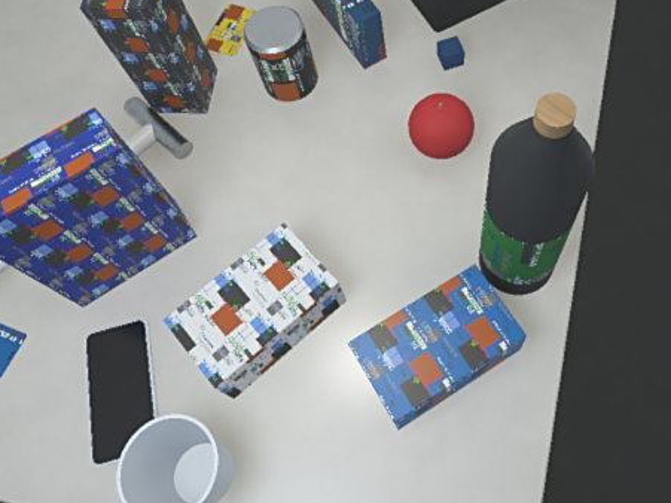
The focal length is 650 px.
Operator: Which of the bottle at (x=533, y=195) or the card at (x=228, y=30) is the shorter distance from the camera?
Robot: The bottle.
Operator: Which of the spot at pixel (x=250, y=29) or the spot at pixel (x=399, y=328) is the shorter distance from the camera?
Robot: The spot at pixel (x=399, y=328).
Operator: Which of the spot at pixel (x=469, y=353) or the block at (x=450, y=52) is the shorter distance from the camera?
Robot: The spot at pixel (x=469, y=353).
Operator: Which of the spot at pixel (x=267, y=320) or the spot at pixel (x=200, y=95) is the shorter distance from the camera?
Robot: The spot at pixel (x=267, y=320).
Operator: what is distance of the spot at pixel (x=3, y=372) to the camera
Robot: Estimated at 793 millimetres.
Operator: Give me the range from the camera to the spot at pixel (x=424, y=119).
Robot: Somewhere near 751 millimetres.
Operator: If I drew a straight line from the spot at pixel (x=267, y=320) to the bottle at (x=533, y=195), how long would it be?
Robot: About 315 millimetres.
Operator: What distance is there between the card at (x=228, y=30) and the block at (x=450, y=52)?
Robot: Around 325 millimetres, point to point.
